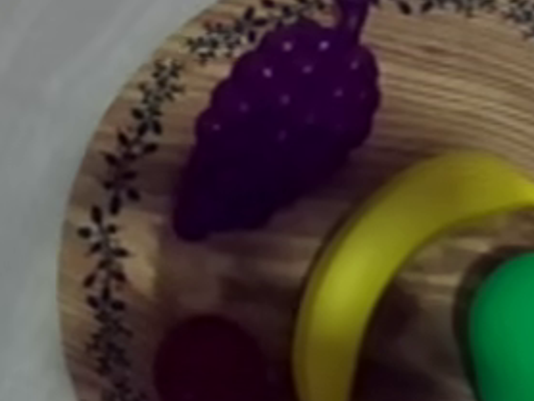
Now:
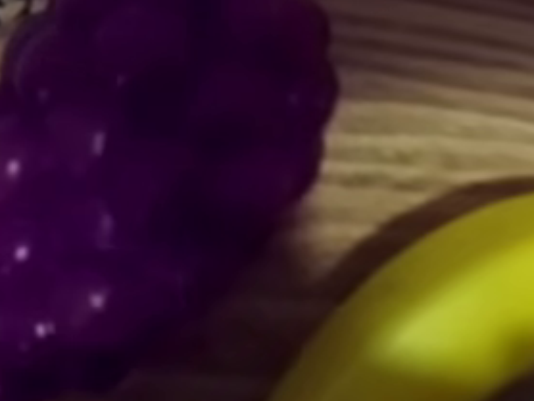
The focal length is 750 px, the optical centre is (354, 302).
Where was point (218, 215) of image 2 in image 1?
[329, 136]
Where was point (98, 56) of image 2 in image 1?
[286, 67]
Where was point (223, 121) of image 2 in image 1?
[335, 98]
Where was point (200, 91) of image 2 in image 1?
[327, 85]
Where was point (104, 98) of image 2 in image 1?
[288, 83]
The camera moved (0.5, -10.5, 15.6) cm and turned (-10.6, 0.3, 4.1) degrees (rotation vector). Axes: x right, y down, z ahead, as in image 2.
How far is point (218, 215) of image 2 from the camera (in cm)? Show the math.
Match in image 1: (329, 136)
Lens distortion: small
Without the rotation = (329, 136) rotated by (10.6, -0.3, -4.1) degrees = (306, -15)
Shift in y = -15 - 215 = -230 px
Pixels from centre = -15 - 302 = -317 px
Depth = (focal length * move down - pixels from centre * move ahead) / shift = (750 * (-10.5) - (-317) * 15.6) / (-230) = (-7875 - (-4945.2)) / (-230) = -2929.8 / (-230) = 12.7 cm
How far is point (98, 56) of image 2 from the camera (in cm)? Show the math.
Match in image 1: (286, 67)
Lens distortion: too large to triangulate
Depth by eye: about 11.2 cm
